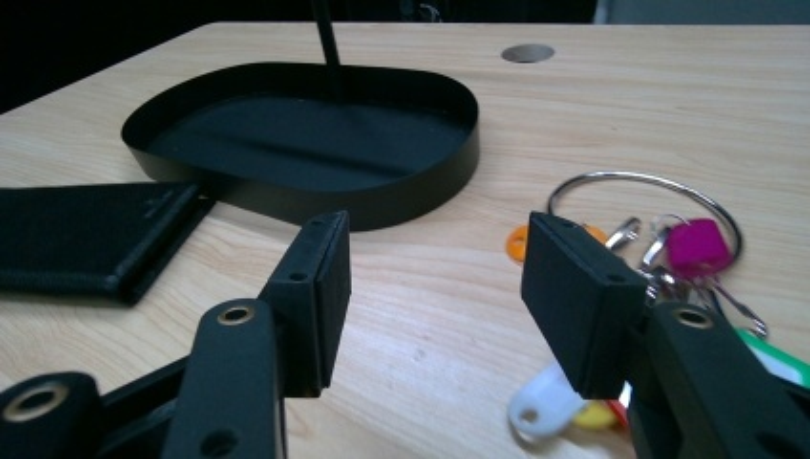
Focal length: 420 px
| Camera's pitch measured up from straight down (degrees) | 49° |
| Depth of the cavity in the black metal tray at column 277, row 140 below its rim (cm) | 2.8cm |
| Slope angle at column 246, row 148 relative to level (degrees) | 3° |
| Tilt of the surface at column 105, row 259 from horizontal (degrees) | 1° |
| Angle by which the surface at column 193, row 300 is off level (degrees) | 0° |
